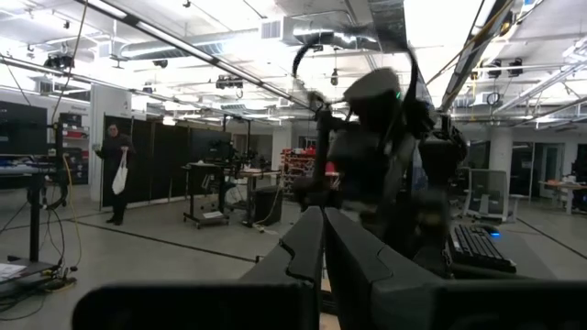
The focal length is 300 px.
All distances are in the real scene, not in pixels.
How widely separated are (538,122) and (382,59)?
10.166 ft

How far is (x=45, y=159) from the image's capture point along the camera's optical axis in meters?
2.54

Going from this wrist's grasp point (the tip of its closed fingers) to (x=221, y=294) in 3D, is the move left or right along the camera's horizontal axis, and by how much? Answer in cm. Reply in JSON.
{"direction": "left", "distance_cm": 1.9}

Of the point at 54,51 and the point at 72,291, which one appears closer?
the point at 72,291

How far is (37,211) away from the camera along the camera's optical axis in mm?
2581

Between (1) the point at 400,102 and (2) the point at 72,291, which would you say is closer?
(1) the point at 400,102

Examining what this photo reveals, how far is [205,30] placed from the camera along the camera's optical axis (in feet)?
13.02

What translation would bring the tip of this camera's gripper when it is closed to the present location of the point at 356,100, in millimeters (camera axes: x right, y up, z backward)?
(59, 96, -232)

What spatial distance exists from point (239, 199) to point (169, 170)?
1.42 m

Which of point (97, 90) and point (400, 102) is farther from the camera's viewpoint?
point (97, 90)

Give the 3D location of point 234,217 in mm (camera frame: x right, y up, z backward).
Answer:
(-1048, -862, -5045)

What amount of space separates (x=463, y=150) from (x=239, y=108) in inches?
212.23

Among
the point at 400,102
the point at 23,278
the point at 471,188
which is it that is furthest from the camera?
the point at 471,188

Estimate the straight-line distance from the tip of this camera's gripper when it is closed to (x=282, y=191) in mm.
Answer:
5000

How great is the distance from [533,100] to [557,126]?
2.337 ft

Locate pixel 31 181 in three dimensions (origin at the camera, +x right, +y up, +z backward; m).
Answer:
(-2.167, -0.116, -2.409)

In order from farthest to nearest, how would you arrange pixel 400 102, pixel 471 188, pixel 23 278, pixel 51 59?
1. pixel 51 59
2. pixel 471 188
3. pixel 23 278
4. pixel 400 102

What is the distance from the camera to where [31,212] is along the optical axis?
2566 millimetres

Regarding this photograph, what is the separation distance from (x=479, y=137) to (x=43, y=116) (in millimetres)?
6031

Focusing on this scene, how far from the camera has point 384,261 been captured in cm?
6.6

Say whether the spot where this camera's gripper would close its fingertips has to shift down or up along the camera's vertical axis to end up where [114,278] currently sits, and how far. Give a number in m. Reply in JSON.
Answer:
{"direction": "down", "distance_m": 1.007}

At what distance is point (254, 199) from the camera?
4.70 meters

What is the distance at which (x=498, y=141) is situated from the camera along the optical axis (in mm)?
5201

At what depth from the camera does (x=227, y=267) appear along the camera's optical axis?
3131mm

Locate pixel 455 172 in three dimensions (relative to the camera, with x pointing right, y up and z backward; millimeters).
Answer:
(340, -13, -631)

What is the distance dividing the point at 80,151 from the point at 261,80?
141.67 inches

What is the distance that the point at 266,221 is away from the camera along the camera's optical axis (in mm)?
4784
